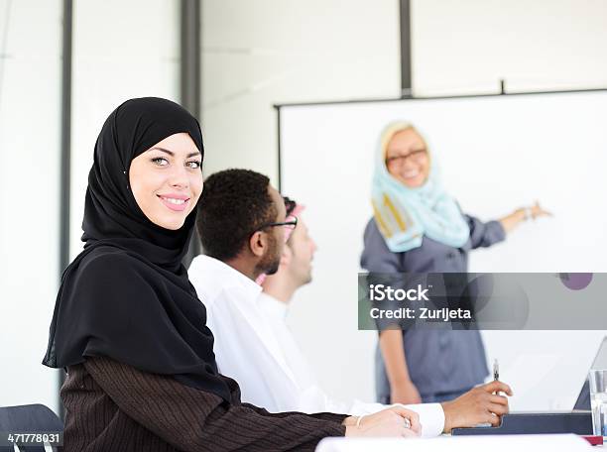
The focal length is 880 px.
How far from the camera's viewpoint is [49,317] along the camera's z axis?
3.25 m

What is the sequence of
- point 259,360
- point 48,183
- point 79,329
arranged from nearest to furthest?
point 79,329 → point 259,360 → point 48,183

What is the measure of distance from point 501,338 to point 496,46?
4.79 ft

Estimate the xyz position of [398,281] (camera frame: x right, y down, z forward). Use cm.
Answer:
(45, 26, 418)

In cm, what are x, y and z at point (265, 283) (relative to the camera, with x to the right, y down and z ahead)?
(-17, 26, 389)

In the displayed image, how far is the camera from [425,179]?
4.23 m

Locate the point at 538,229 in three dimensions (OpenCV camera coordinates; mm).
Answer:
(1101, 16, 4137)

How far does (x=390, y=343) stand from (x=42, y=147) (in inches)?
71.9

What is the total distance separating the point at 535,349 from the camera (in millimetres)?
4066

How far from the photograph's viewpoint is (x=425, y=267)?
4168 millimetres

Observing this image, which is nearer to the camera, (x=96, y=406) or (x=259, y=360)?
(x=96, y=406)

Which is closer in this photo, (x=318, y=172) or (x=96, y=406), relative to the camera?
(x=96, y=406)

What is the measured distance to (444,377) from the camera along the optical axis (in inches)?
159

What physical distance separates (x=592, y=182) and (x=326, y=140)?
49.7 inches

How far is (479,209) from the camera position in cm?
418

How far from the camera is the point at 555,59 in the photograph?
4.36 m

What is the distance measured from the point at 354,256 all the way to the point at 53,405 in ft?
5.13

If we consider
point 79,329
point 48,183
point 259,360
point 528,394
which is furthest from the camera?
point 528,394

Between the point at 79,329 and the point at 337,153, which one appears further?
the point at 337,153

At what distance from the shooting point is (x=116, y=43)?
3820 millimetres

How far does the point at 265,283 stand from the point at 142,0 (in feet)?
4.80

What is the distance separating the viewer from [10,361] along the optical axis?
298cm

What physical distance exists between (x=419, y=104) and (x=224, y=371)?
7.32 feet
